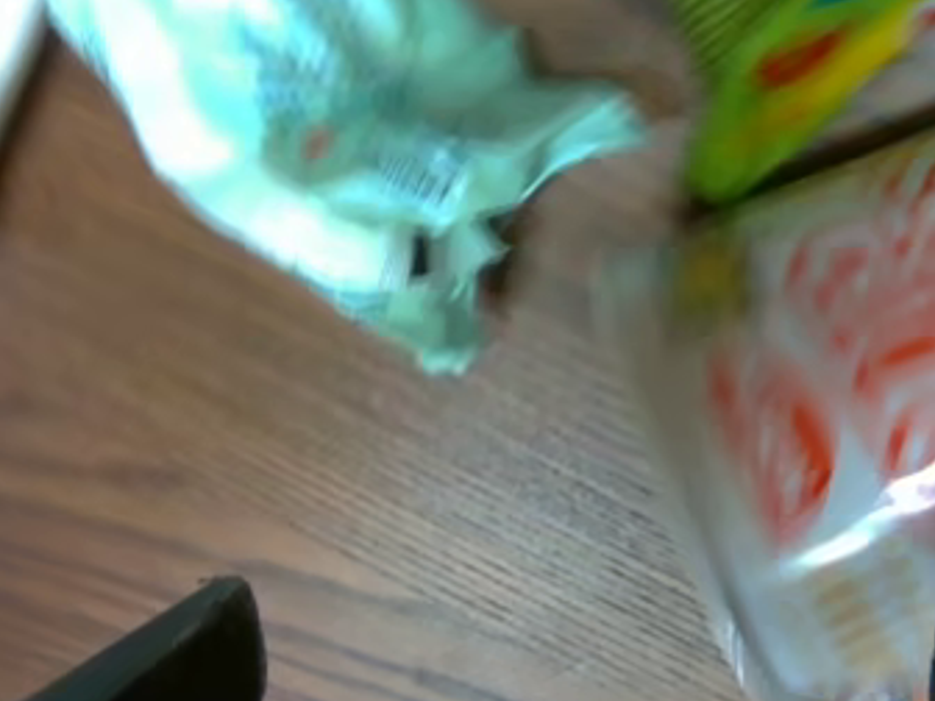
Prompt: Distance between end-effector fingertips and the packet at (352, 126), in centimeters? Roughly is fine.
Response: 10

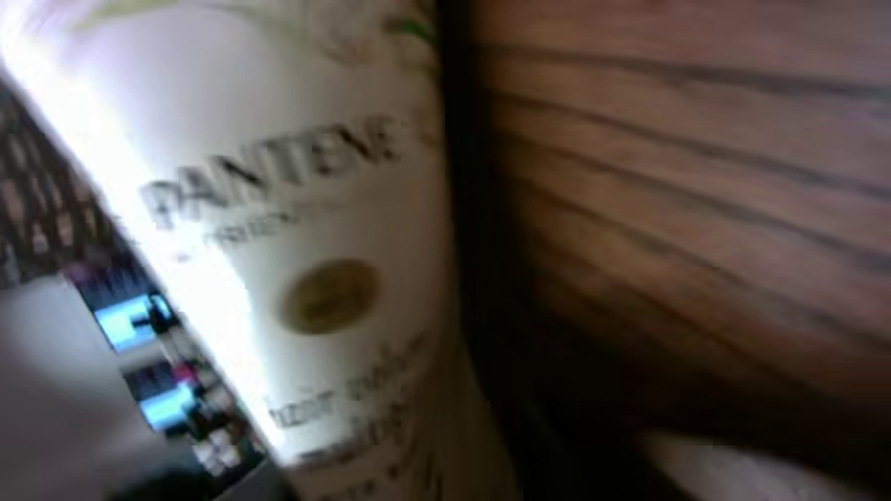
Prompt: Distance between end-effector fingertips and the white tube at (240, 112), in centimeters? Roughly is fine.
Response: 7

